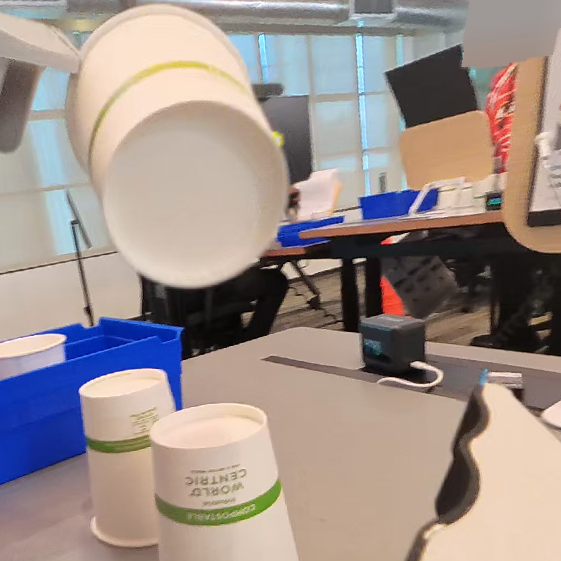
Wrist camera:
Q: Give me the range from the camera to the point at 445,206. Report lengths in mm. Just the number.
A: 2313
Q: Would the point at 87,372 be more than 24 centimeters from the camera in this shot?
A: Yep.
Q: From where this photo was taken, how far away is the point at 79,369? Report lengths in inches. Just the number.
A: 19.5
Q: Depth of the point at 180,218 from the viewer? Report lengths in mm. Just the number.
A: 182
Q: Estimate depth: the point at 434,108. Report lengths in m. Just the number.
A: 2.263
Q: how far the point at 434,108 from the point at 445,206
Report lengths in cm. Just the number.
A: 34.7
